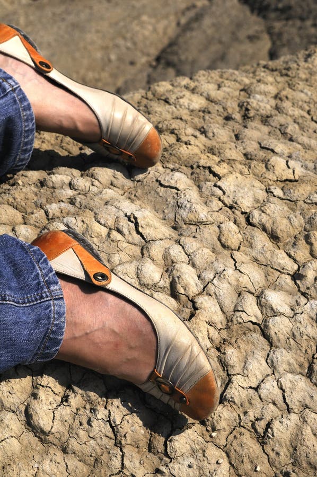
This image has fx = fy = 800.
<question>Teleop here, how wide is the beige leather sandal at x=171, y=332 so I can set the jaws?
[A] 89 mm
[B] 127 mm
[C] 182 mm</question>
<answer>[A] 89 mm</answer>
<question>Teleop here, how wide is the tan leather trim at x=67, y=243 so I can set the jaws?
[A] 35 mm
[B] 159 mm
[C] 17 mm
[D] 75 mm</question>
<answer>[A] 35 mm</answer>
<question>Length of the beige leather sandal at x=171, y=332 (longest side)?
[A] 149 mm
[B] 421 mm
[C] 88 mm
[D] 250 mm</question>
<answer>[D] 250 mm</answer>
